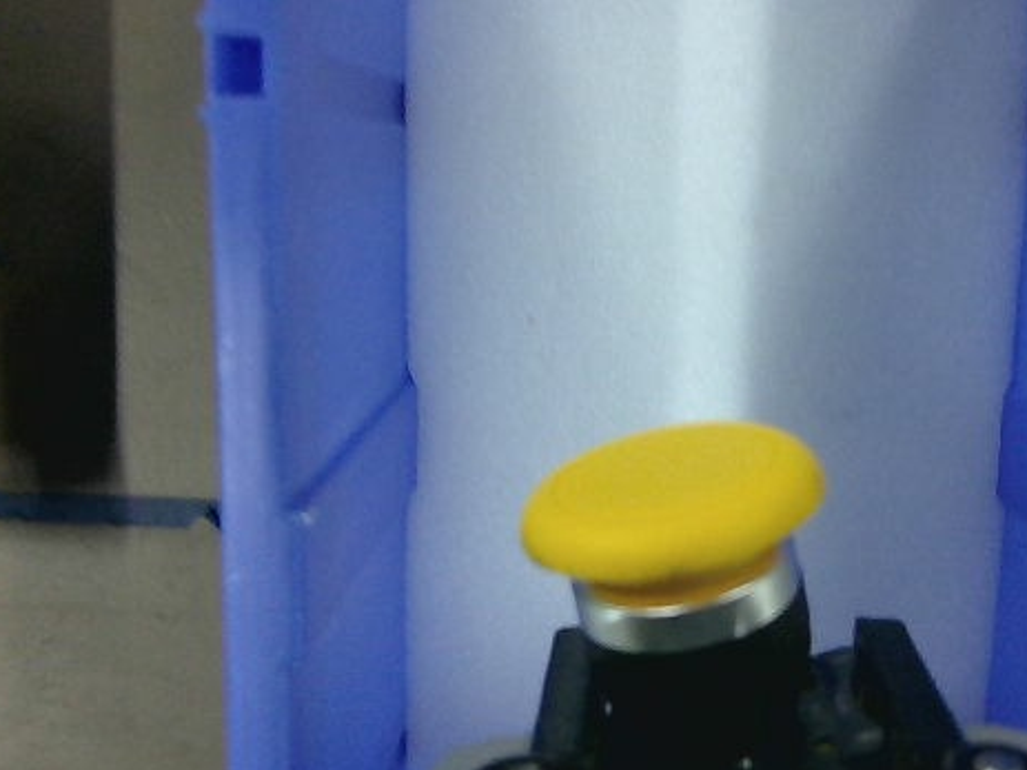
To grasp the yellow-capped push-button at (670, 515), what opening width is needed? Around 1.8 in across.
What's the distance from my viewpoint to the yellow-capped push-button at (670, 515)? 5.9 in.
